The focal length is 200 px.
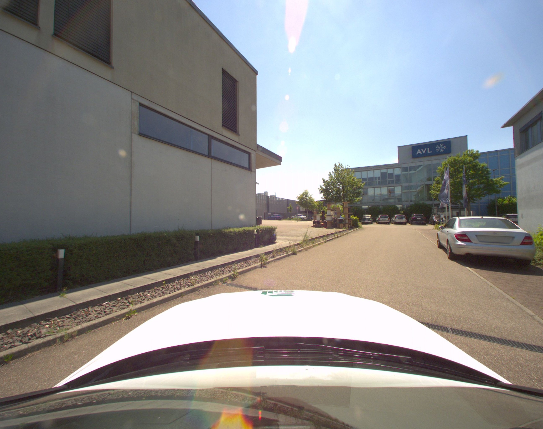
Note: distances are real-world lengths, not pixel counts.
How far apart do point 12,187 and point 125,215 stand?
6.53ft

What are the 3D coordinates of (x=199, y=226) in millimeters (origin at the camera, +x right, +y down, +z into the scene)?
(-2869, 480, 7704)

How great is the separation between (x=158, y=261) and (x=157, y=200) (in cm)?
210

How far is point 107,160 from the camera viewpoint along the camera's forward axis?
17.2ft

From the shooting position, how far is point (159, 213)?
637 cm

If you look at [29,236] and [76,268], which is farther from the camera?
[29,236]

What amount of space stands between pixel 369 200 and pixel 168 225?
4165cm

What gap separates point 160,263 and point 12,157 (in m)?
3.45

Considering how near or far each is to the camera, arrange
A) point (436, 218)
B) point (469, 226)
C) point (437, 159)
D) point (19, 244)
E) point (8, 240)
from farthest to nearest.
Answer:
point (437, 159), point (436, 218), point (469, 226), point (8, 240), point (19, 244)

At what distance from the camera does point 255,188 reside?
10.8 meters

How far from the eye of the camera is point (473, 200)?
29059mm

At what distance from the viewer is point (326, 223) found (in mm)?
24358

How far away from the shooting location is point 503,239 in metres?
5.63

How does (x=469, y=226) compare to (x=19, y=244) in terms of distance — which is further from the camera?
(x=469, y=226)

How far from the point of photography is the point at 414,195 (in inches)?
1569

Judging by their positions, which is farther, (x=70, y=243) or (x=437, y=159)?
(x=437, y=159)

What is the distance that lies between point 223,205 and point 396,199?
1584 inches

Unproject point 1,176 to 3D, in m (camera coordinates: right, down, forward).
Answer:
(-5.15, -0.68, 3.82)

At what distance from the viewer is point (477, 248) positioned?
5861 millimetres

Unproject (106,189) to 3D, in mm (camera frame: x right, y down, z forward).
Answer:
(-4333, -605, 5223)

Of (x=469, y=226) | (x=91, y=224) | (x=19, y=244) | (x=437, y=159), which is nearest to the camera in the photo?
(x=19, y=244)

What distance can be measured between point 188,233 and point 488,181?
124 ft

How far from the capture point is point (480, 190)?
27.5 m
